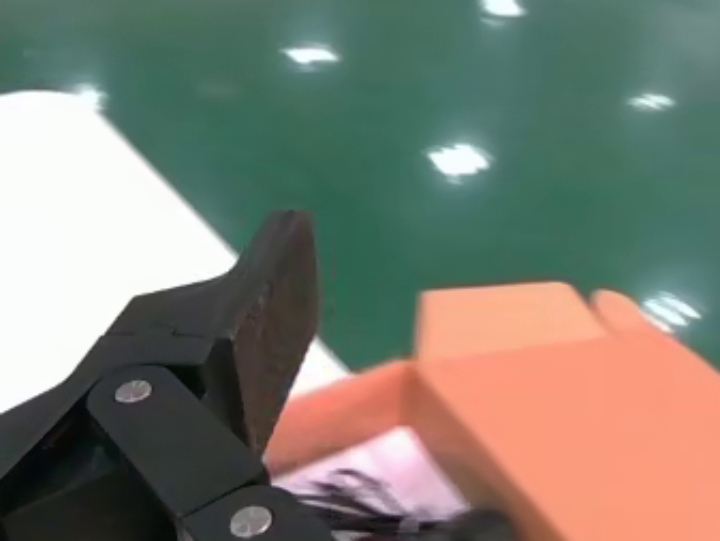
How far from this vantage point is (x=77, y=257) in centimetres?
71.3

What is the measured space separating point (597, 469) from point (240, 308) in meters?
0.40

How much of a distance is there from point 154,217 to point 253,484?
0.69 m

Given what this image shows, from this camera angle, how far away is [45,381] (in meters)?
0.61

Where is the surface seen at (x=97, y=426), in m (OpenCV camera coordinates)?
(-0.026, 0.016, 0.105)

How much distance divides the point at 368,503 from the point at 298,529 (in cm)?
41.5

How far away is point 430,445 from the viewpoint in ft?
1.70

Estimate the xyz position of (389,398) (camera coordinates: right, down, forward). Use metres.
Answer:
(0.018, 0.069, 0.521)

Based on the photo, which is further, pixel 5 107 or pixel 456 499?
pixel 5 107

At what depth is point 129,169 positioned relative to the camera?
2.668ft

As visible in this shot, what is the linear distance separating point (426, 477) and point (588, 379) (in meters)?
0.12

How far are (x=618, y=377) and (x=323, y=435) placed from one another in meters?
0.18

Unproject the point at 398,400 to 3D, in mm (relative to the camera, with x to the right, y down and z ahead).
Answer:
(23, 71, 525)

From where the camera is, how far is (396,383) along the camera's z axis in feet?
1.70

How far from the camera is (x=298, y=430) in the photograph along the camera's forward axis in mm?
504

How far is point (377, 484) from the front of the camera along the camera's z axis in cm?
50.5

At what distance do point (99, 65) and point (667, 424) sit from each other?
212.4 cm

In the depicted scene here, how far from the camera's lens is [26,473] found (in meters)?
0.10

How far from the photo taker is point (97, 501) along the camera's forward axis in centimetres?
10.5
